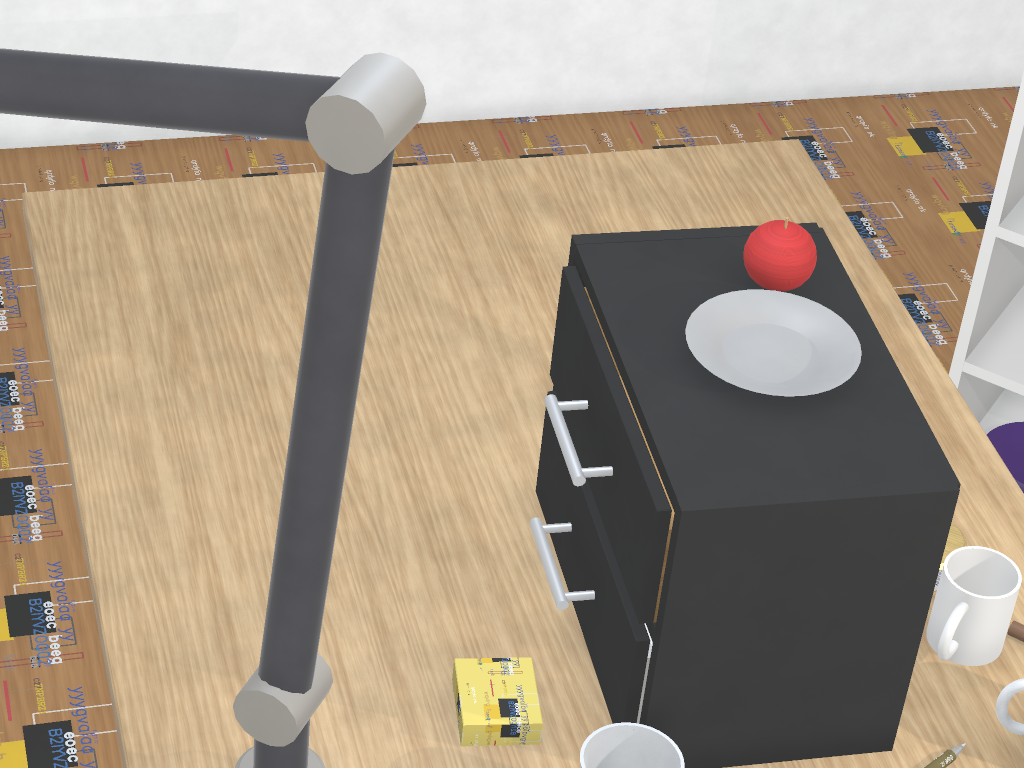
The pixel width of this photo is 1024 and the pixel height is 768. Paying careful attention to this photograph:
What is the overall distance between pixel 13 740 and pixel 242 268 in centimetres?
90.5

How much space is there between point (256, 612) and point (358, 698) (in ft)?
0.45

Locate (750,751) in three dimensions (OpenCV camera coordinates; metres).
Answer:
(0.201, 0.310, 2.053)

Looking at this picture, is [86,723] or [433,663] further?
[86,723]

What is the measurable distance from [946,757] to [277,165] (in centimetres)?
244.0

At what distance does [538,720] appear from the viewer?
6.713 ft

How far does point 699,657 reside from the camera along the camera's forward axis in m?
1.97

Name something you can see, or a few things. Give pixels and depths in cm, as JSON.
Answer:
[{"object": "mug", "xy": [973, 606], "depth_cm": 214.1}, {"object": "plate", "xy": [773, 342], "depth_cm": 203.9}]

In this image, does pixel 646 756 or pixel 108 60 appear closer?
pixel 108 60

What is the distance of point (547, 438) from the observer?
7.332 feet

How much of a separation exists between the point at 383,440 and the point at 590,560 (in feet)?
1.10

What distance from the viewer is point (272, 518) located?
7.412ft

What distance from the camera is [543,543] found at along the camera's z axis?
2139 millimetres

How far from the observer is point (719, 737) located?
2034 millimetres

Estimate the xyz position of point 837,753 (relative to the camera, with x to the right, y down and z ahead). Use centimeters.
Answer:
(27.8, 31.5, 207.8)

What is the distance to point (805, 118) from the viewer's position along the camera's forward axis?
4.56m

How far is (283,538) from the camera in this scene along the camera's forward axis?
178.8 centimetres

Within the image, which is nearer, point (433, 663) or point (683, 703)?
point (683, 703)
